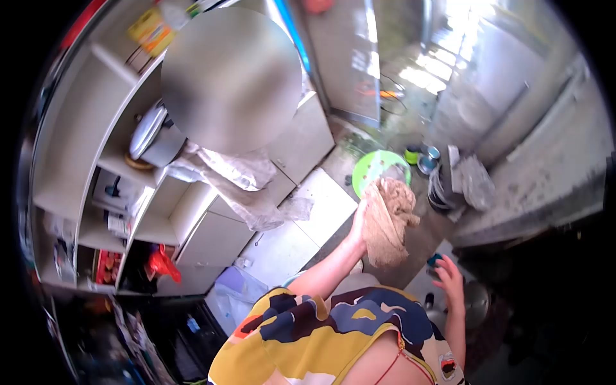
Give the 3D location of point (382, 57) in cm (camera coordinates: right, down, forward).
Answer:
(74.3, -168.2, 176.7)

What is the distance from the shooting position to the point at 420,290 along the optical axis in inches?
43.93

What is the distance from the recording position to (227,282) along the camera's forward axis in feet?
5.170

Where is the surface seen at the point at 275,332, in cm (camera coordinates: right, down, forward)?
(-5.1, 15.5, 19.2)

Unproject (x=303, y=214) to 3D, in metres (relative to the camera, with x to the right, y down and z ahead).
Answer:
(-0.122, 0.110, 1.596)

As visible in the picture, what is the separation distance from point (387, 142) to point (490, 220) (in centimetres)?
110.4

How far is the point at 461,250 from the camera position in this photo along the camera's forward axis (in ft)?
3.430

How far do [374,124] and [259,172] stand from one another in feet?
3.556

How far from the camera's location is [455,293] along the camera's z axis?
14.35 inches

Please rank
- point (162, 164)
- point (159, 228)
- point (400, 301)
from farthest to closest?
point (159, 228), point (162, 164), point (400, 301)

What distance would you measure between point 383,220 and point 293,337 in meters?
0.269

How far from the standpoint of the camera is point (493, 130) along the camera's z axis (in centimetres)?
82.0

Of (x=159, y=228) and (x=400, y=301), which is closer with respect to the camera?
(x=400, y=301)

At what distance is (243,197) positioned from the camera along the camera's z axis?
105.2cm

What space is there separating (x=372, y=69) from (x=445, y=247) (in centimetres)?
126.3

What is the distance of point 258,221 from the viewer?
3.916 feet

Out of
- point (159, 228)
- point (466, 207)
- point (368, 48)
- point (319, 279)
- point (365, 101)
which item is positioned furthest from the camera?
point (365, 101)

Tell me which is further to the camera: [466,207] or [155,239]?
[466,207]

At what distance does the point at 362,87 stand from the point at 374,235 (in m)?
1.776

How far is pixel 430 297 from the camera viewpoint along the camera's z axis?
3.449 ft

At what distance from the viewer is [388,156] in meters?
0.990

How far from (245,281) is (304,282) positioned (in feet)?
4.645

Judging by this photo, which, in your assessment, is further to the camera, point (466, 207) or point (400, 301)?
point (466, 207)
